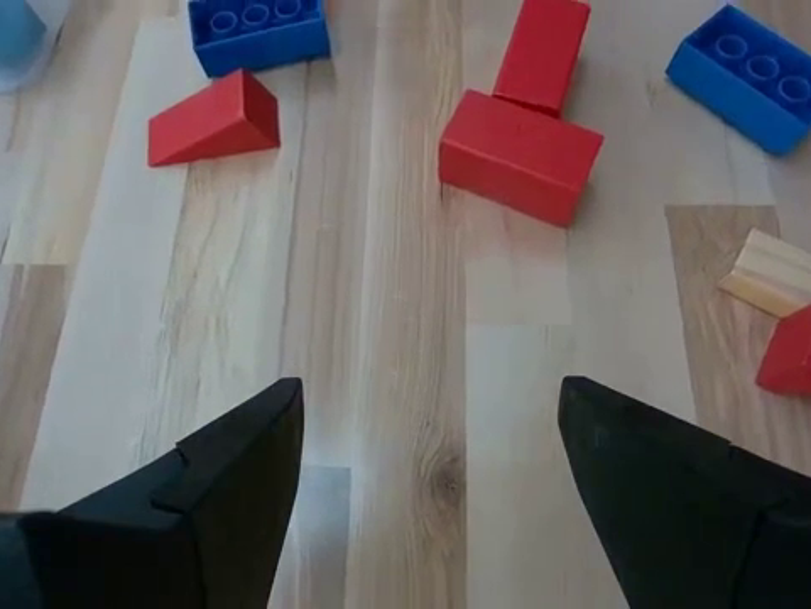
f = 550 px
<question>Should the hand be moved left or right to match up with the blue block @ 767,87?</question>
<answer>Right.</answer>
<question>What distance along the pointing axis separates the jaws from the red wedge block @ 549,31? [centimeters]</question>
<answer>Approximately 16.7 centimeters.</answer>
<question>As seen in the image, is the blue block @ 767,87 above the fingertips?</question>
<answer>Yes.</answer>
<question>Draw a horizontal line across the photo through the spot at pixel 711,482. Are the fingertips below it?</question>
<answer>No.</answer>
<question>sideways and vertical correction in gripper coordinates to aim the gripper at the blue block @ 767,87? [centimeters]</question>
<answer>Right by 15.7 centimeters, up by 6.6 centimeters.</answer>
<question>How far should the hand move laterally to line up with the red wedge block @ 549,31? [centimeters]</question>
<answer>Right by 6.3 centimeters.</answer>
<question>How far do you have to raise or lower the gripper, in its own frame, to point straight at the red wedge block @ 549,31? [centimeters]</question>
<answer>Up by 8.9 centimeters.</answer>
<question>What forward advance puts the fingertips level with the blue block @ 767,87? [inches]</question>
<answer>Approximately 6.2 inches.</answer>
